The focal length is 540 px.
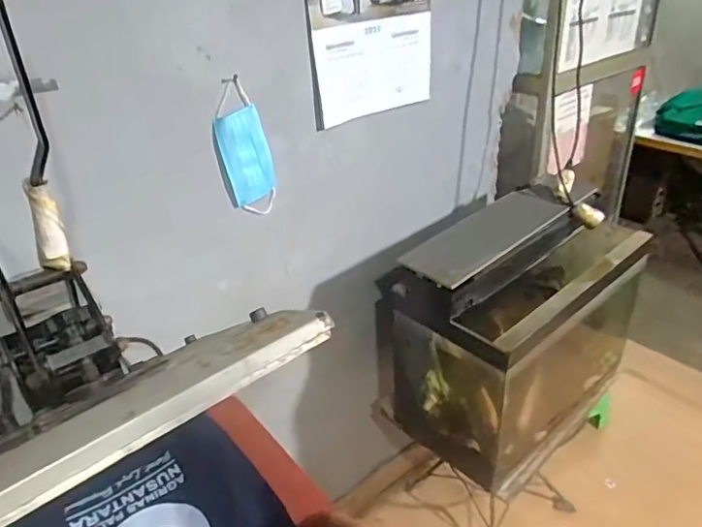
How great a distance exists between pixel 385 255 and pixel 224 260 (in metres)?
0.70

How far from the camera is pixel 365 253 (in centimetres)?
131.5

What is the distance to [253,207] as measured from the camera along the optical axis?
3.443 ft

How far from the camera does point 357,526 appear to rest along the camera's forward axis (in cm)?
58.7

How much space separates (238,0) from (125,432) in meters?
0.77

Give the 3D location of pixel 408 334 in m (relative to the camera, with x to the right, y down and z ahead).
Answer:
(0.134, 0.165, 1.248)

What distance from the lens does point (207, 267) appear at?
1.05 metres

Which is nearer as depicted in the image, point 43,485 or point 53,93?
point 43,485

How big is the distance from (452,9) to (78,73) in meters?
0.88

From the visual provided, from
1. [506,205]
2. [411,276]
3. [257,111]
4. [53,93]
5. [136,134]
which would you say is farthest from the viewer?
[506,205]

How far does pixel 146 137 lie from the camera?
89.9 cm

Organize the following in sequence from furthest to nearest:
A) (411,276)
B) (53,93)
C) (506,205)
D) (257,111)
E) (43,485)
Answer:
1. (506,205)
2. (411,276)
3. (257,111)
4. (53,93)
5. (43,485)

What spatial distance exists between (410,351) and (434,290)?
0.727 ft

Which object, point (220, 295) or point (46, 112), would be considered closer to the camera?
point (46, 112)

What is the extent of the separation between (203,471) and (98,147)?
529 mm

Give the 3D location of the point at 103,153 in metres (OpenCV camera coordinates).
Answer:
(-0.400, -0.178, 0.868)

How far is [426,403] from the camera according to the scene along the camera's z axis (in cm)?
127.9

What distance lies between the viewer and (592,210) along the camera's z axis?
1279 millimetres

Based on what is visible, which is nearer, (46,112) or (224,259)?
(46,112)

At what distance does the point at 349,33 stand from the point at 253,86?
233 mm

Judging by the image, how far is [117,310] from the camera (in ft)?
3.01

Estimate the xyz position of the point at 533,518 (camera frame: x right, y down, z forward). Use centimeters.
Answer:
(57.4, 80.2, 168.7)

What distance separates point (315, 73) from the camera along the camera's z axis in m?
1.05
